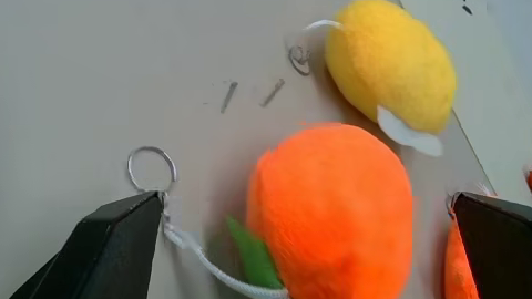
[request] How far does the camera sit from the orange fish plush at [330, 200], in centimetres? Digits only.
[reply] 13.8
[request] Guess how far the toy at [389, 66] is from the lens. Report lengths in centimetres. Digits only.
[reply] 22.2
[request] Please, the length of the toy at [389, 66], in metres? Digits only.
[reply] 0.087
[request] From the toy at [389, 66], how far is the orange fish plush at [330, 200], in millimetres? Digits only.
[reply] 113
